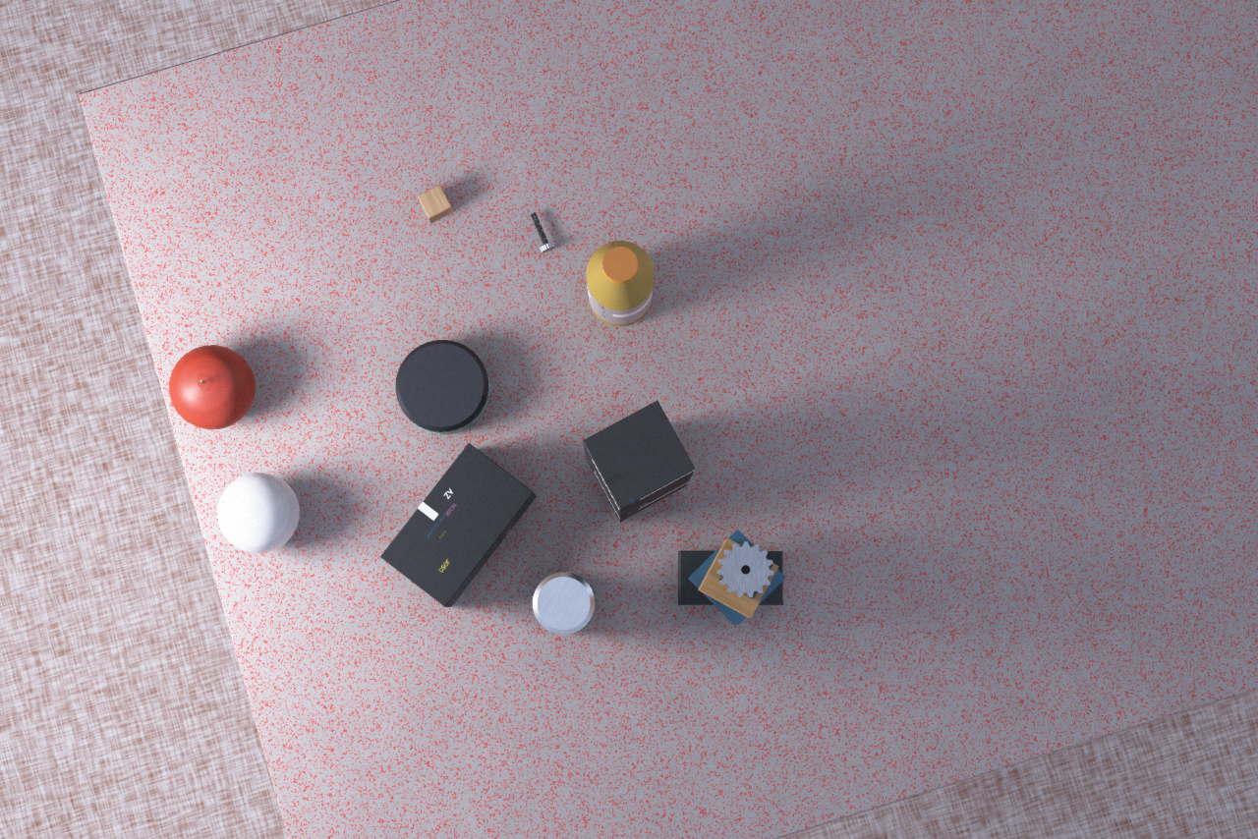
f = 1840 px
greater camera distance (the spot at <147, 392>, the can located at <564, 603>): spot at <147, 392>
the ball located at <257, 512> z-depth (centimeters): 163
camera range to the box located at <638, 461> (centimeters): 150
